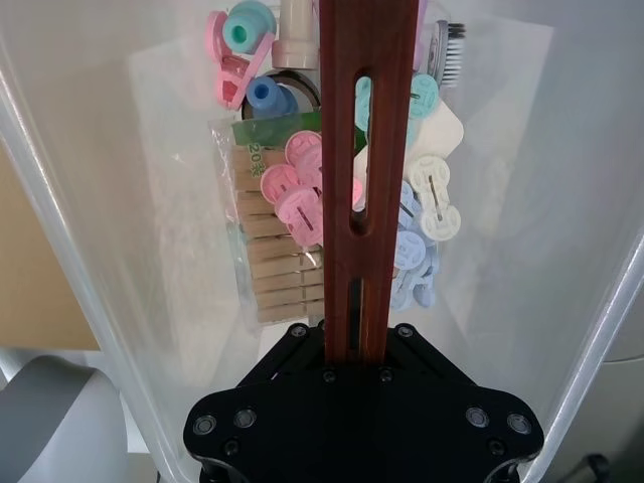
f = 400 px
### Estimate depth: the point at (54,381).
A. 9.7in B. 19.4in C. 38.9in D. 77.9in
B. 19.4in

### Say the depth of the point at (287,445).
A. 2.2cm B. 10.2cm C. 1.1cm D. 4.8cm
B. 10.2cm

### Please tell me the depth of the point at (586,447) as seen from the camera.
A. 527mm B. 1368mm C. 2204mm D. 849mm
B. 1368mm

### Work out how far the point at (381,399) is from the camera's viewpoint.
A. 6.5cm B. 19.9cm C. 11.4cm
C. 11.4cm

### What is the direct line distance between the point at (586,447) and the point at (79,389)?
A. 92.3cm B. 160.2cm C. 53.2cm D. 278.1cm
B. 160.2cm

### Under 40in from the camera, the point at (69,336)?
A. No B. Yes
B. Yes

